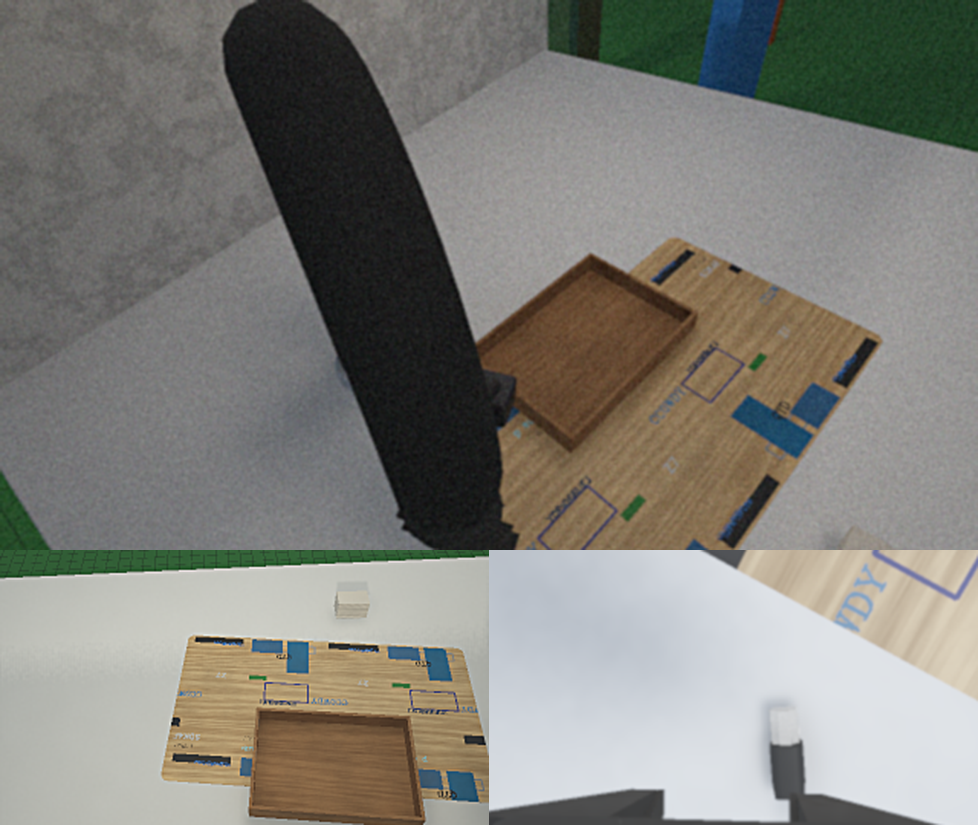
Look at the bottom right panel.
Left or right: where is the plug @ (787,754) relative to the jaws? right
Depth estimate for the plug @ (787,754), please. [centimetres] 24 centimeters
